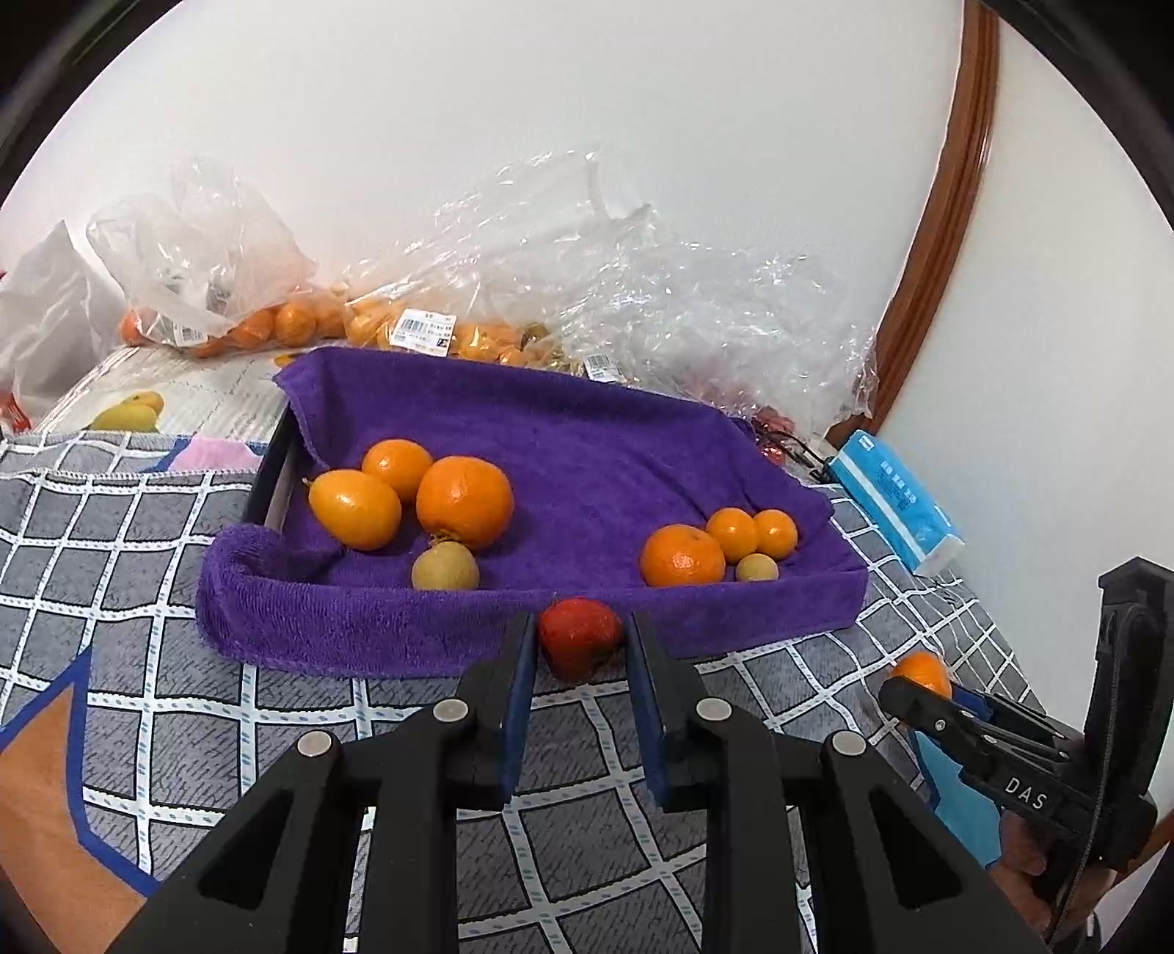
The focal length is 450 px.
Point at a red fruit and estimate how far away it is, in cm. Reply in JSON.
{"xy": [580, 630], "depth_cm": 11.2}
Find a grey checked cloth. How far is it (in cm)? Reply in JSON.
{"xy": [580, 866], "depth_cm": 10.9}
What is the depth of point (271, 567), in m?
0.126
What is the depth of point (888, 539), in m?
0.360
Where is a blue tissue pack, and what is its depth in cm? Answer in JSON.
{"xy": [870, 472], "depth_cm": 38.7}
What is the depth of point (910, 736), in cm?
18.5
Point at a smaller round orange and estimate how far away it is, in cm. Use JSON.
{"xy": [776, 528], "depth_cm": 26.3}
